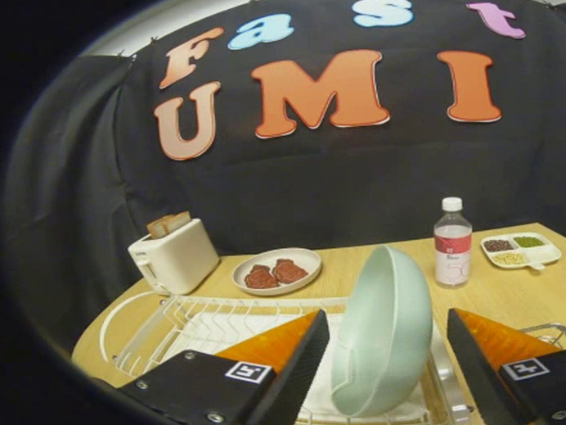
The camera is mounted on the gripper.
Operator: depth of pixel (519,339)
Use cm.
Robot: The depth is 6.5 centimetres.
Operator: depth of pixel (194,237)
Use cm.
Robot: The depth is 63.9 centimetres.
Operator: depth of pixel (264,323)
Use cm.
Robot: The depth is 39.4 centimetres.
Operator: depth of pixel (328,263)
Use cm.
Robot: The depth is 57.7 centimetres.
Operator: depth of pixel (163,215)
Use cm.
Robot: The depth is 91.4 centimetres.
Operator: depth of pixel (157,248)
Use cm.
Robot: The depth is 52.8 centimetres.
